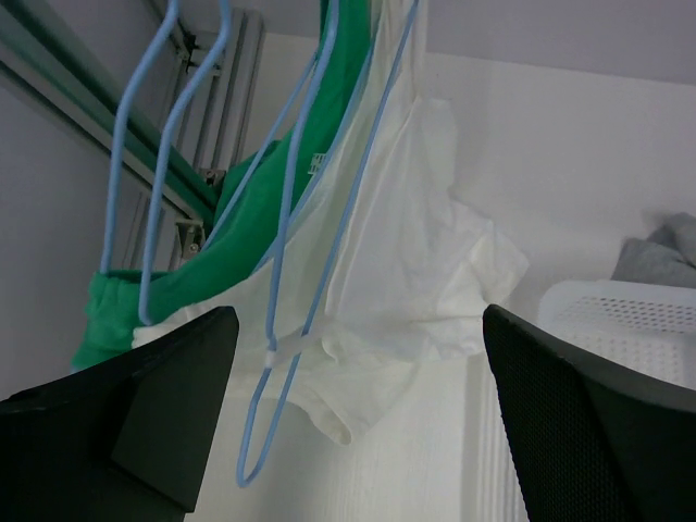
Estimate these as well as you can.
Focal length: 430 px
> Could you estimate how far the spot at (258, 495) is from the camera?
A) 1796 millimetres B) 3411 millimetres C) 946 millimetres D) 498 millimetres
D
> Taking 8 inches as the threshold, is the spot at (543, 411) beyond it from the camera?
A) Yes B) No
B
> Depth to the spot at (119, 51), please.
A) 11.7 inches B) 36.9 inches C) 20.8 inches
C
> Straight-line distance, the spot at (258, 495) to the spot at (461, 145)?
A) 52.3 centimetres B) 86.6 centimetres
A
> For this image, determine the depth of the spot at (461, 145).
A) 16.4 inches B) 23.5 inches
B
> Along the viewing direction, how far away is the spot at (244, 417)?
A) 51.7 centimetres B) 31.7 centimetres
A
